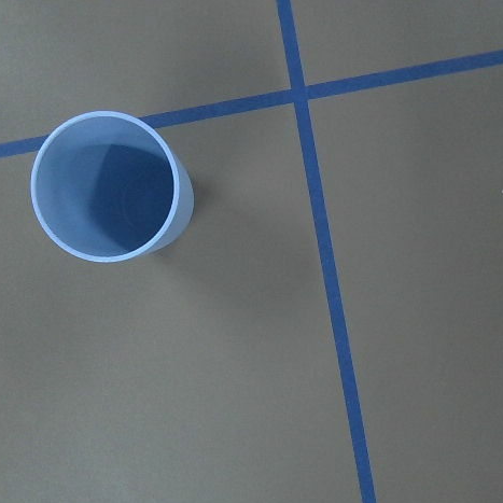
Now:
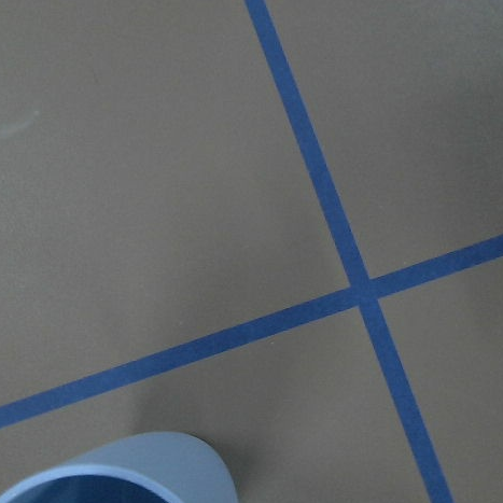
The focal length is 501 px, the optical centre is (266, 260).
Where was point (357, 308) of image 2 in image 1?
[292, 104]
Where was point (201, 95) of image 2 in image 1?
out of view
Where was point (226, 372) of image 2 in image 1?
[199, 134]
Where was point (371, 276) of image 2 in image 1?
[306, 83]
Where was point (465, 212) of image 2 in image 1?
[378, 49]
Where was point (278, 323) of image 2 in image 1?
[238, 106]
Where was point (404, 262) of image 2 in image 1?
[330, 77]
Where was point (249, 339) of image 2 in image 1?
[217, 114]
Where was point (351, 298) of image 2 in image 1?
[290, 97]
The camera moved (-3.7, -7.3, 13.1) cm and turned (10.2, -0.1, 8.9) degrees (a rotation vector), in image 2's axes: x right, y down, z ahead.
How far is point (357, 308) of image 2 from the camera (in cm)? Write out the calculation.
Match in image 1: (292, 104)
Lens distortion: small
With the camera's turn undone = (292, 104) rotated by (-10.2, 0.1, -8.9) degrees = (275, 195)
Parallax in y = 195 - 308 = -113 px
Pixels from centre = 195 - 260 = -65 px
Depth = (focal length × move down - pixels from centre × move ahead) / parallax = (501 × (-7.3) - (-65) × 13.1) / (-113) = (-3657.3 - (-851.5)) / (-113) = -2805.8 / (-113) = 24.8 cm
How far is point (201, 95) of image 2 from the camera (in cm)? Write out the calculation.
Match in image 1: out of view, so can't triangulate
Depth by eye ≈ 26.3 cm
